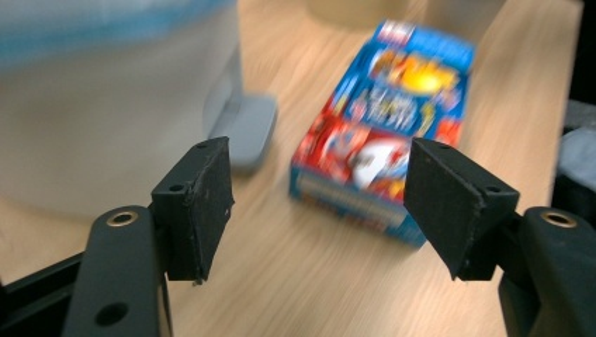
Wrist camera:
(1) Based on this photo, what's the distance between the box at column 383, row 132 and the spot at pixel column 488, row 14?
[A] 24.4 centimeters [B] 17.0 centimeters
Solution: B
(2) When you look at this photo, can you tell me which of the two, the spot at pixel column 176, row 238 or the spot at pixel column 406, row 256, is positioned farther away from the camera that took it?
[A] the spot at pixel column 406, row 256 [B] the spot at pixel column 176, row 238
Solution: A
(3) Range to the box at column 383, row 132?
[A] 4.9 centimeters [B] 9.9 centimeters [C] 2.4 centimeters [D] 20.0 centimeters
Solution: D
